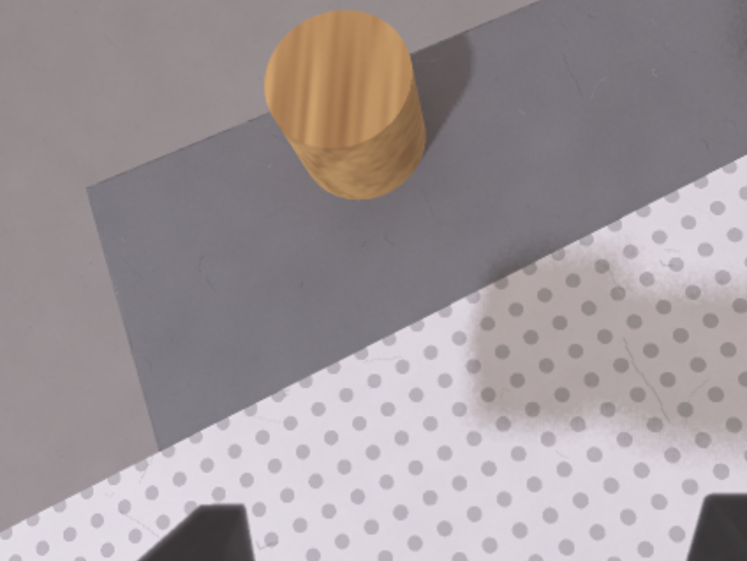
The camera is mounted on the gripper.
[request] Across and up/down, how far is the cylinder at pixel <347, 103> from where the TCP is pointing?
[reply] left: 22 millimetres, then up: 39 millimetres
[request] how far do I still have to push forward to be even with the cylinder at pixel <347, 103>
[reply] approx. 98 millimetres
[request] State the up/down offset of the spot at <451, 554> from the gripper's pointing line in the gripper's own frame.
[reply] down: 60 millimetres
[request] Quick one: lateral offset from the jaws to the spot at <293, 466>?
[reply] left: 38 millimetres
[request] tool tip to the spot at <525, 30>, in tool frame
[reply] right: 27 millimetres, then up: 50 millimetres, then forward: 141 millimetres
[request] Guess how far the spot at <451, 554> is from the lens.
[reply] approx. 168 millimetres
